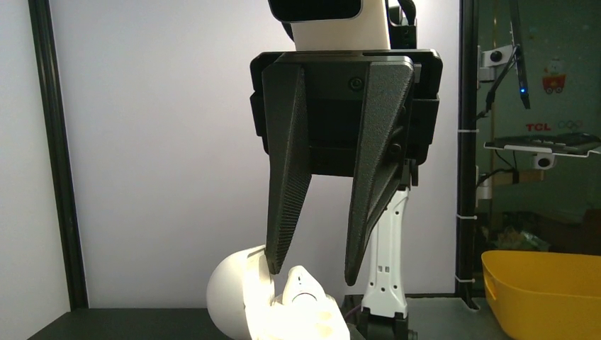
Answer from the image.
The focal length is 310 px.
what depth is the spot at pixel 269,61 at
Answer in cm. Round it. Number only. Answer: 16
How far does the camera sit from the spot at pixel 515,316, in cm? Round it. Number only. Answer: 59
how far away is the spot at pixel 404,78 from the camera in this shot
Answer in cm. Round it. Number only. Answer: 13
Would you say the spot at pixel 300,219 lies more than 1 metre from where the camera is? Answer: no
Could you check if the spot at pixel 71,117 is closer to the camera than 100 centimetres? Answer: yes
